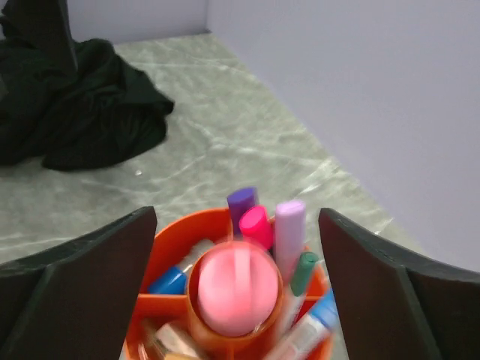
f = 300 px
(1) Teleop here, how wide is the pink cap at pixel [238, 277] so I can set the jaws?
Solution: 4.9cm
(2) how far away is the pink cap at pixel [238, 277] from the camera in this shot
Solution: 17.0cm
